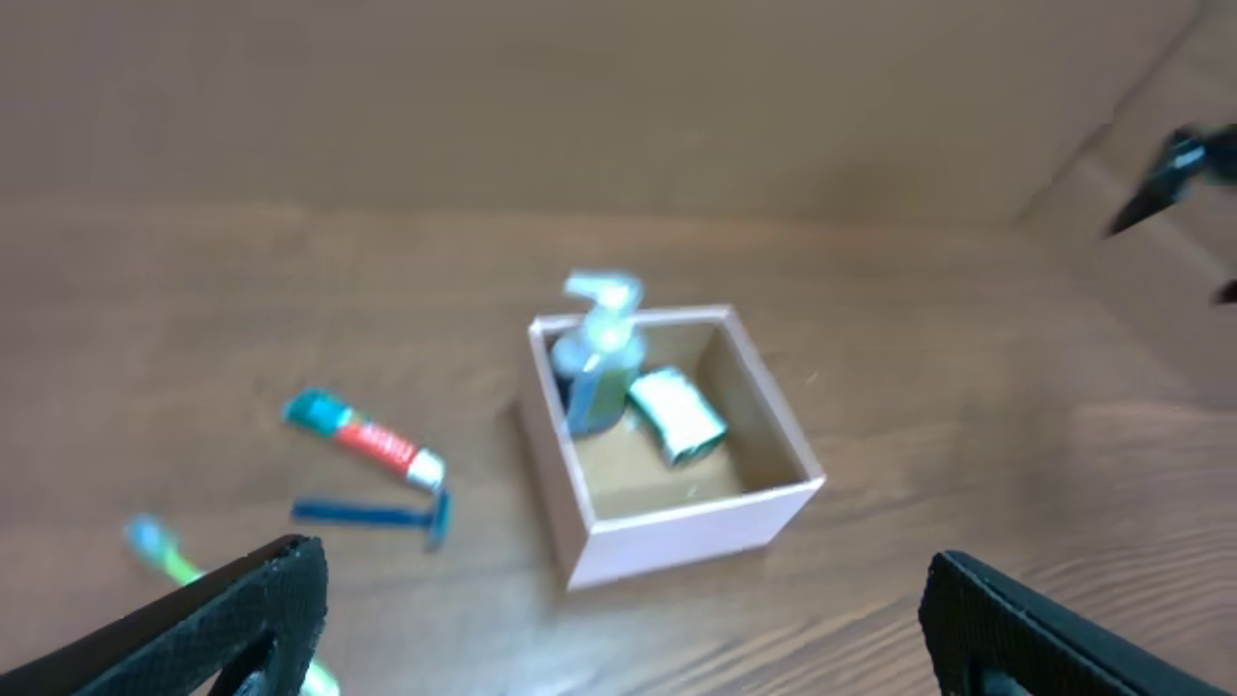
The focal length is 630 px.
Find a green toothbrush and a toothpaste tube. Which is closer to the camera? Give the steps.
Green toothbrush: at (151, 540), depth ≈ 43.2 cm
Toothpaste tube: at (316, 408), depth ≈ 51.8 cm
Comparison: 43.2 < 51.8
Answer: green toothbrush
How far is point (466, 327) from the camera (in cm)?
62.9
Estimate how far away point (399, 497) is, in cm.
49.7
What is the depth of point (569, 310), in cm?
67.9
